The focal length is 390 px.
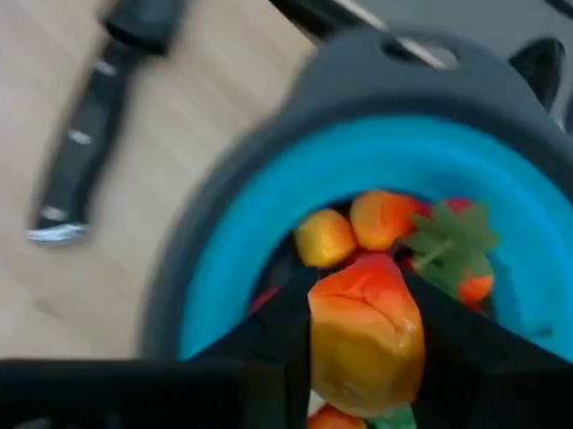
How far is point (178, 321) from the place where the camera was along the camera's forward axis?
4.88 inches

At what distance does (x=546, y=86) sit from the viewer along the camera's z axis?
0.264 meters

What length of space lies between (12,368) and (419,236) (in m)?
0.155

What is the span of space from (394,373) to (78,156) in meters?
0.176

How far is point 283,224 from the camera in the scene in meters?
0.168

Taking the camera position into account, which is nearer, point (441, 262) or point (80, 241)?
point (441, 262)

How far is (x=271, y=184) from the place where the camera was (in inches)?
5.72

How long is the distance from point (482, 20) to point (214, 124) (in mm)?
1586

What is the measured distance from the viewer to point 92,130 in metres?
0.193

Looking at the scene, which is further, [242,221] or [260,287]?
[260,287]

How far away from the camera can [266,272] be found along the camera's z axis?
0.172 m

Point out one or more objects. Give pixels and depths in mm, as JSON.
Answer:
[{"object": "orange-red fruit", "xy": [365, 328], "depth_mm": 74}, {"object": "blue bowl", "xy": [234, 238], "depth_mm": 142}]

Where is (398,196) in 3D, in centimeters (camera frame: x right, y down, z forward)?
(5.4, -0.9, 18.2)

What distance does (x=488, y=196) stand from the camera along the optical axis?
17.6cm

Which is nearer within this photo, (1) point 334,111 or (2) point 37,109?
(1) point 334,111

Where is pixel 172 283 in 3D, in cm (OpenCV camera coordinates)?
(-3.4, 2.1, 12.1)

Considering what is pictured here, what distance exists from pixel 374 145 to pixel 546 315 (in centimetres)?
11.8

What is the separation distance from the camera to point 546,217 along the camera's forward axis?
0.546 feet
